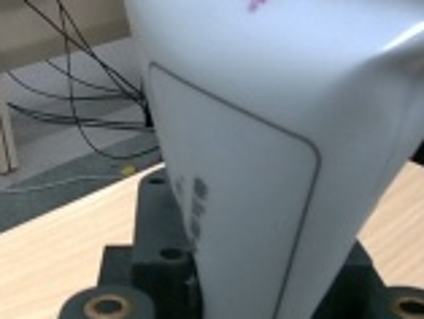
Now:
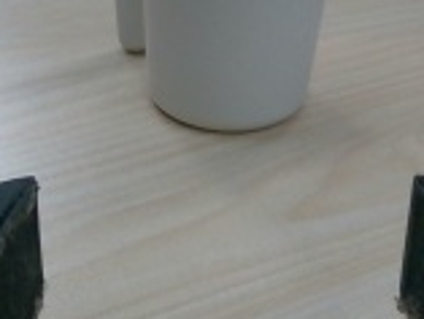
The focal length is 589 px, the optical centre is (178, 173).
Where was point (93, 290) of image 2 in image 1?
out of view
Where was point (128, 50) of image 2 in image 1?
out of view
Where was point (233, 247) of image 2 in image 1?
out of view
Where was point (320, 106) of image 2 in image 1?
out of view
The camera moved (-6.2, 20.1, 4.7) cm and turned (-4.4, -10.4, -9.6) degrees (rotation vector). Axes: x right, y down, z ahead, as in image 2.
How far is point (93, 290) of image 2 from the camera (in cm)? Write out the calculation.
Match in image 1: out of view, so can't triangulate
Estimated depth: about 16.6 cm
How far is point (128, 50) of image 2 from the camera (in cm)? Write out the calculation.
Match in image 1: out of view, so can't triangulate
Estimated depth: about 29.5 cm
